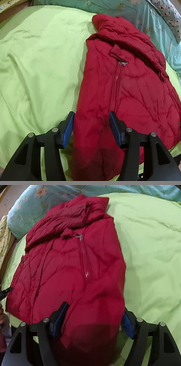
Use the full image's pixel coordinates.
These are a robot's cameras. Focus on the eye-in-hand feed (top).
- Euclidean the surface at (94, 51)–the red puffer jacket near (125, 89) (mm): 109
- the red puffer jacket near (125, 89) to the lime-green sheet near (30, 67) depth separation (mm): 35
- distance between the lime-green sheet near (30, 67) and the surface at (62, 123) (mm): 126
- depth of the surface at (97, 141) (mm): 103
